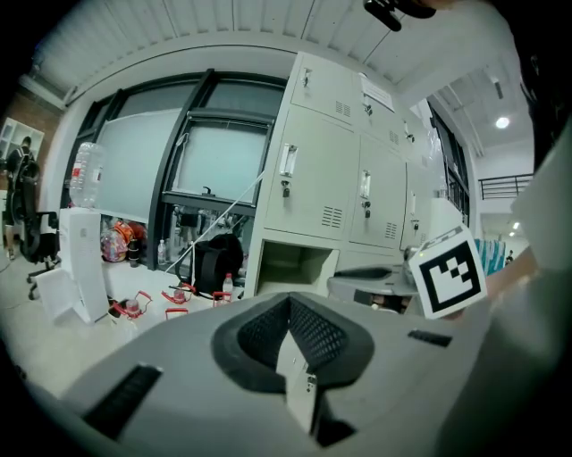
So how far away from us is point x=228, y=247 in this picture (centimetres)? ~98 centimetres.
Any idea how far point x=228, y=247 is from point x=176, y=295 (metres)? ~0.50 metres.
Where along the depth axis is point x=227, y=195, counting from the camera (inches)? ~42 inches.
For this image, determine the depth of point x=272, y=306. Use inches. ~3 inches.
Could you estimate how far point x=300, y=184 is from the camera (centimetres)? ~39 centimetres.
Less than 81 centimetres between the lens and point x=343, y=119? Yes.
